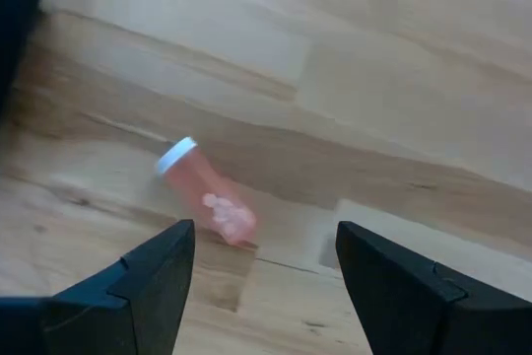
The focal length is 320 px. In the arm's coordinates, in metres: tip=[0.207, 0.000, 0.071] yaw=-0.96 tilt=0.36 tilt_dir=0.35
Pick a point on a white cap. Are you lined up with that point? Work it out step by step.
White cap: pixel (184, 146)
Where the gripper would land: (244, 210)
Error right in the picture ≈ -0.037 m
Error up in the picture ≈ 0.039 m
Picture right, in the arm's axes = (cos(yaw), sin(yaw)) = (cos(-0.96), sin(-0.96)) = (0.574, -0.819)
Picture up, in the arm's axes = (-sin(yaw), cos(yaw)) = (0.819, 0.574)
Move = error right × picture right + error up × picture up = -0.037 × (0.574, -0.819) + 0.039 × (0.819, 0.574) = (0.011, 0.053) m
Target = tip + move = (0.207, 0.000) + (0.011, 0.053) = (0.218, 0.053) m
Length of the move = √(0.011² + 0.053²) = 0.054 m
Lined up (within 0.02 m)? 0.054 ≥ 0.02, so no
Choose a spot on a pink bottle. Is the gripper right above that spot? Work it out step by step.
Pink bottle: pixel (224, 213)
Where the gripper would land: (244, 210)
Error right in the picture ≈ -0.013 m
Error up in the picture ≈ -0.002 m
Picture right, in the arm's axes = (cos(yaw), sin(yaw)) = (cos(-0.96), sin(-0.96)) = (0.574, -0.819)
Picture up, in the arm's axes = (-sin(yaw), cos(yaw)) = (0.819, 0.574)
Move = error right × picture right + error up × picture up = -0.013 × (0.574, -0.819) + (-0.002) × (0.819, 0.574) = (-0.009, 0.009) m
Target = tip + move = (0.207, 0.000) + (-0.009, 0.009) = (0.198, 0.009) m
Length of the move = √((-0.009)² + 0.009²) = 0.013 m
Lined up (within 0.02 m)? 0.013 < 0.02, so yes
